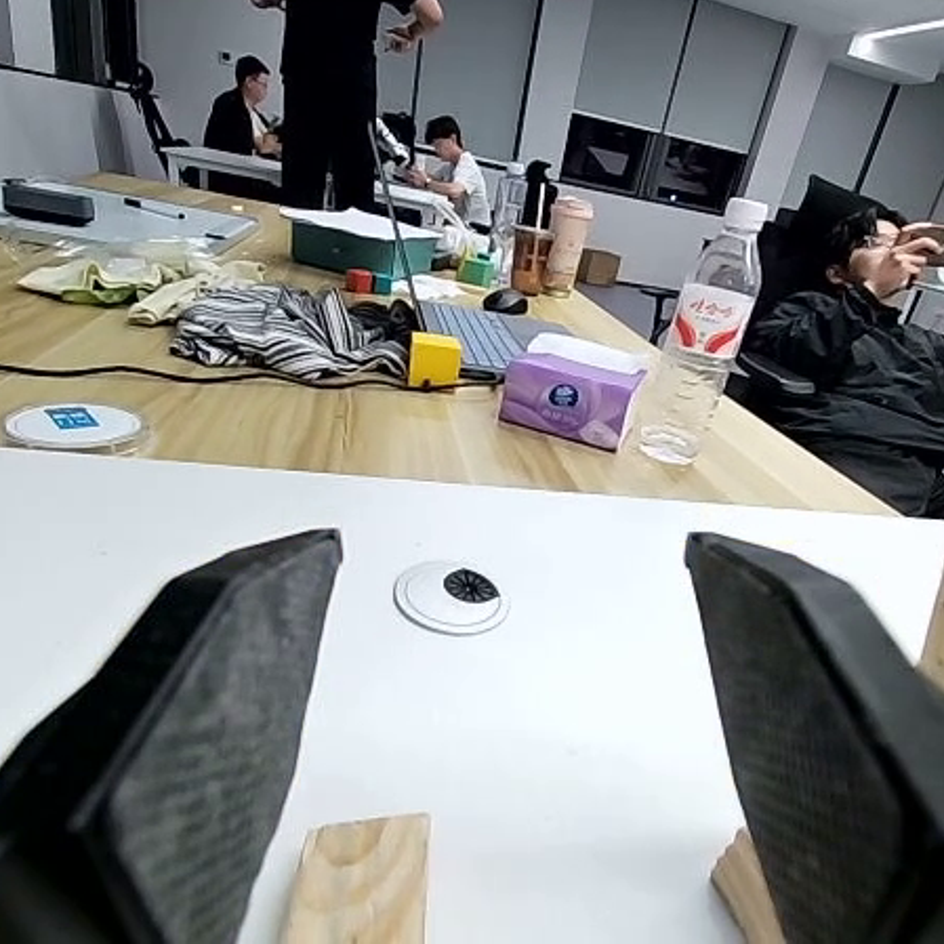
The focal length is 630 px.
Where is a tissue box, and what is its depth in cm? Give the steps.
Pixel: (572, 387)
Edge pixels: (507, 370), (632, 406)
Apparent span = sqrt((632 - 507)**2 + (406 - 370)**2) = 130 px
Actual span ~ 12.0 cm
Distance = focal length * actual span / apparent span = 630 * 12.0 / 130 = 58.2 cm
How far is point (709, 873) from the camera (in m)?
0.218
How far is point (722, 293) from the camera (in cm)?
53.3
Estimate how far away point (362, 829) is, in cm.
18.9
